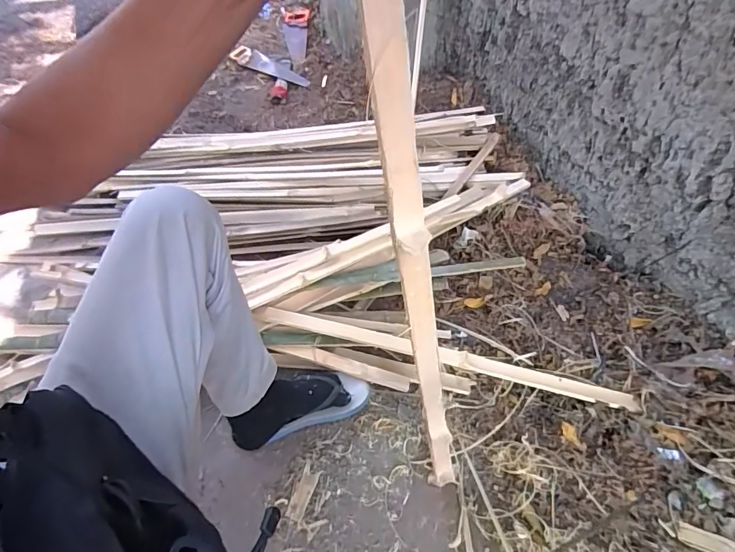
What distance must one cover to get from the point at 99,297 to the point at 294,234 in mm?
669

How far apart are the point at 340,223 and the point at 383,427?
513 mm

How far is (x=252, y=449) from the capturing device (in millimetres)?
766

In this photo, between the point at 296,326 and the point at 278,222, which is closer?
the point at 296,326

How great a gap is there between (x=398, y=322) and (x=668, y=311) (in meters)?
0.539

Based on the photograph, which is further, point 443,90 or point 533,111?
point 443,90

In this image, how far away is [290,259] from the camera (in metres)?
0.951

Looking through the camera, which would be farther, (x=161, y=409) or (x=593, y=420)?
(x=593, y=420)

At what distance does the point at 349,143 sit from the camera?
4.038 ft

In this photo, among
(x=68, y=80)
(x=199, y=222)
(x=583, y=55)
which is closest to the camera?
(x=68, y=80)

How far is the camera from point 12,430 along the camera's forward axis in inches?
10.92

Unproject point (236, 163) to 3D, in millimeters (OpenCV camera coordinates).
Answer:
(-366, -314, 1232)

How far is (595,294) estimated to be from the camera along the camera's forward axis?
3.151ft

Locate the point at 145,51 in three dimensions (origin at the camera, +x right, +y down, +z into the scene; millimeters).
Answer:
(-141, -143, 280)

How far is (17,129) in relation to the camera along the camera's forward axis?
1.028 feet

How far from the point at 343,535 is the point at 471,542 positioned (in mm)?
207

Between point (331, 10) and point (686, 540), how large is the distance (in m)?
1.956

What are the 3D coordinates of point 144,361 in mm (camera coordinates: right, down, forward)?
(-227, 87, 446)

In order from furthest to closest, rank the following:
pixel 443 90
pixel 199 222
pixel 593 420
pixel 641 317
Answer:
pixel 443 90
pixel 641 317
pixel 593 420
pixel 199 222

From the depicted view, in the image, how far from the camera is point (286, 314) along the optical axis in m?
0.881

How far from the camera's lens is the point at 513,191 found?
1.091m

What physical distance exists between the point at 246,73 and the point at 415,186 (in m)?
1.641

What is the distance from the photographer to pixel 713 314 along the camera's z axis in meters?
0.853
